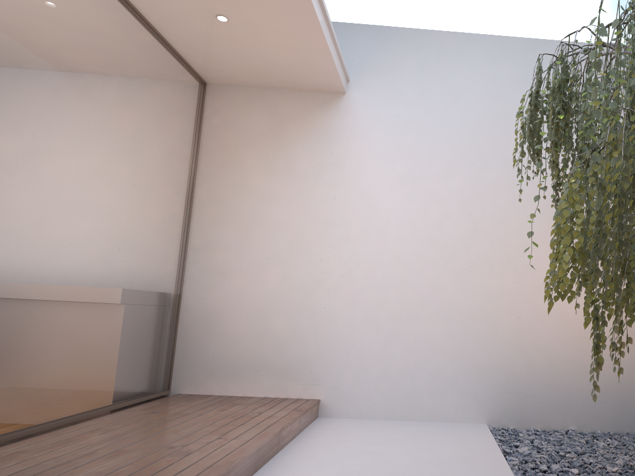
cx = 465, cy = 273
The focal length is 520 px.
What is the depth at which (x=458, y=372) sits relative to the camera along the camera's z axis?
4.13m

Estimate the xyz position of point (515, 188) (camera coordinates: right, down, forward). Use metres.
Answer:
(0.40, -0.70, 4.28)

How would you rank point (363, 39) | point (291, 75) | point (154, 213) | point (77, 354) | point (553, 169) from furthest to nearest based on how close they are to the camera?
point (363, 39) > point (291, 75) > point (154, 213) > point (77, 354) > point (553, 169)

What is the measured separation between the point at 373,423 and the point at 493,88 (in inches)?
112

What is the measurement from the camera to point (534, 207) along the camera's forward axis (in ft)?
14.0

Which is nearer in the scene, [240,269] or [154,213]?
[154,213]

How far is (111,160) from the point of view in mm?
3074

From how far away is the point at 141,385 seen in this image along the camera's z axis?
357 centimetres

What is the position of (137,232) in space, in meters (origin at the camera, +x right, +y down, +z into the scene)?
(-2.13, -0.26, 3.40)

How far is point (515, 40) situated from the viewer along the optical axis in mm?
4394

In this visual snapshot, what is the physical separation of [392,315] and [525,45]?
2.49m

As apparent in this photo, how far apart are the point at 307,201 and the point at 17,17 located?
206 cm

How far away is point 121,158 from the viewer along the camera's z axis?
316 cm

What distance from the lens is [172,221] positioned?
12.6ft

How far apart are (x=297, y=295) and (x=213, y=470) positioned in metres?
2.06

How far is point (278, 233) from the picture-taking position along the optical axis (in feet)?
13.6

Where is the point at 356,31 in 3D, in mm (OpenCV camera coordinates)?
(-926, -2000, 4309)

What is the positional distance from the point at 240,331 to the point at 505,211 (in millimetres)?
2277

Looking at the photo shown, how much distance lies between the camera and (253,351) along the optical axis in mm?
4040

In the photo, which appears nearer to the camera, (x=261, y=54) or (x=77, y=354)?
(x=77, y=354)

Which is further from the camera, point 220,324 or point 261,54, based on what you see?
point 220,324

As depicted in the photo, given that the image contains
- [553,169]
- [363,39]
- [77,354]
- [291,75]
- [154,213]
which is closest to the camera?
[553,169]

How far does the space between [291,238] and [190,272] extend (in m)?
0.80
